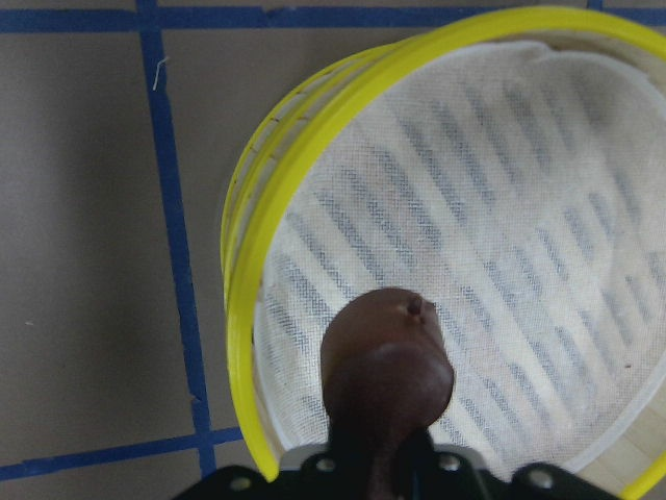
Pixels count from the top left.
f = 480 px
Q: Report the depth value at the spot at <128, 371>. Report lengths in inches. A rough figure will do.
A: Roughly 11 in from the viewpoint.
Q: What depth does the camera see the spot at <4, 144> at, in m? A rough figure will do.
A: Its depth is about 0.23 m.
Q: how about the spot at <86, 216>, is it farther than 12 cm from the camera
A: Yes
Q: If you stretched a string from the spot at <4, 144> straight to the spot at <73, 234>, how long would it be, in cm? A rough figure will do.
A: Just about 5 cm.
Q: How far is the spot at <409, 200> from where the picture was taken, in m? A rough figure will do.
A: It's about 0.20 m away.
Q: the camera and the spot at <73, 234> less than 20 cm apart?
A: No
